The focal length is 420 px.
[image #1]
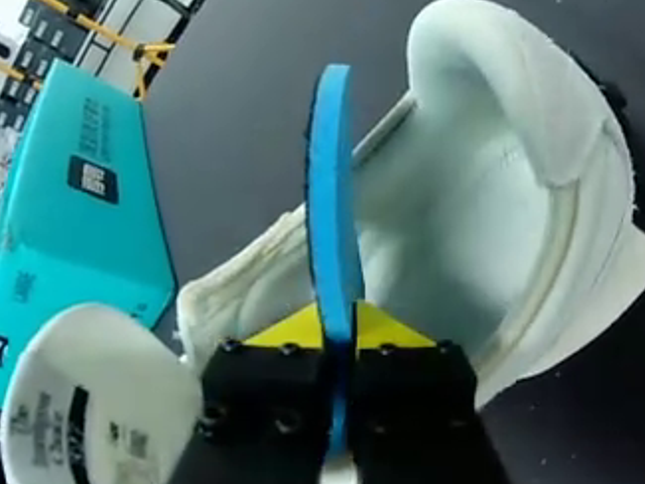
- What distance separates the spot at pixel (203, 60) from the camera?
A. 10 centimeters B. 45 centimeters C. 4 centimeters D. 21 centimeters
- B. 45 centimeters
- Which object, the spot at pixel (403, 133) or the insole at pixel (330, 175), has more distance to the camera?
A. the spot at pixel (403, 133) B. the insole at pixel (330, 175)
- A. the spot at pixel (403, 133)
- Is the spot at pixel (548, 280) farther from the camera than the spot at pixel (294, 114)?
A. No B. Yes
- A. No
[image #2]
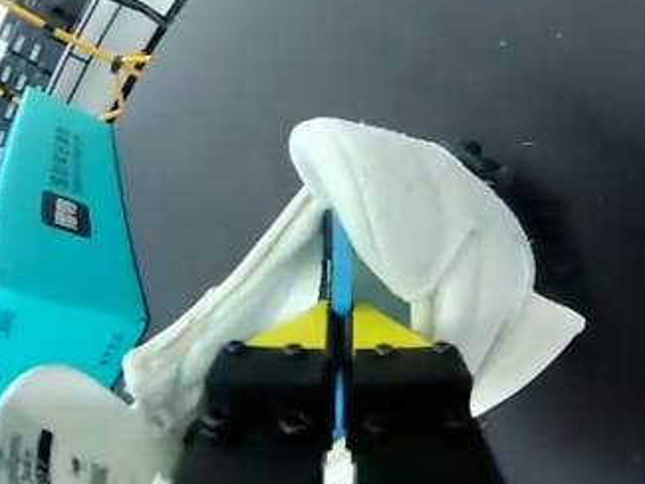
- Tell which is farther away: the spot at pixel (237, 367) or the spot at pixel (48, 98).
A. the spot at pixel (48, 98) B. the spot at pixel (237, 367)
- A. the spot at pixel (48, 98)
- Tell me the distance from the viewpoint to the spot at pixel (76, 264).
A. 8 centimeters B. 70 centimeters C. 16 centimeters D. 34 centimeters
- D. 34 centimeters
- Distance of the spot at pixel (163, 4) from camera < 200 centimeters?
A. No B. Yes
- A. No
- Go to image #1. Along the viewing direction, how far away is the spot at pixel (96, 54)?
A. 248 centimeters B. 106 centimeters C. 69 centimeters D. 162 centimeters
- A. 248 centimeters
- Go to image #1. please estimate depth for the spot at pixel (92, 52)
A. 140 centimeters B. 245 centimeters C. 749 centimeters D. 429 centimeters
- B. 245 centimeters
